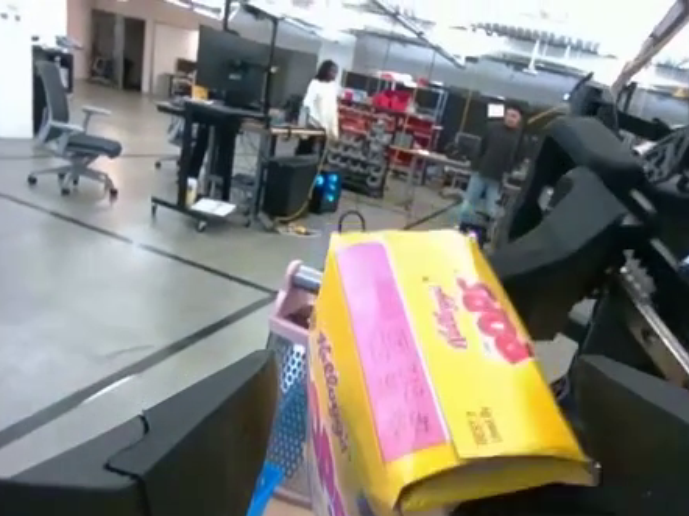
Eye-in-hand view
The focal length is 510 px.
(1) Work out how far the box seen at x=438, y=429 is from the camera's viewpoint. No need to be exact.
Solution: Depth: 9 centimeters.
